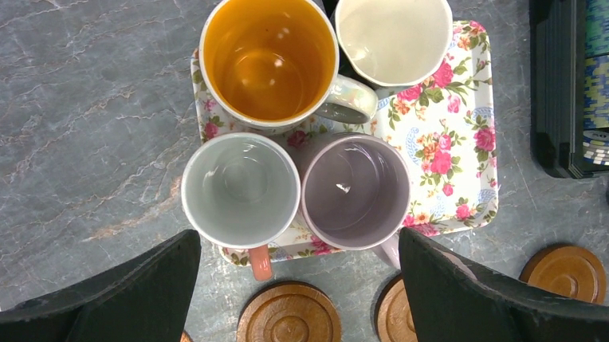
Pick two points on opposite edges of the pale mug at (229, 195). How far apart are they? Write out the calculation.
True span ≈ 7.9 cm
Edges: (182, 177), (291, 220)
Span in the image = √((291 − 182)² + (220 − 177)²) = 117 px
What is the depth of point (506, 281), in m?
0.09
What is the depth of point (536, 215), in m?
0.40
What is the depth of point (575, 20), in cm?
32.0
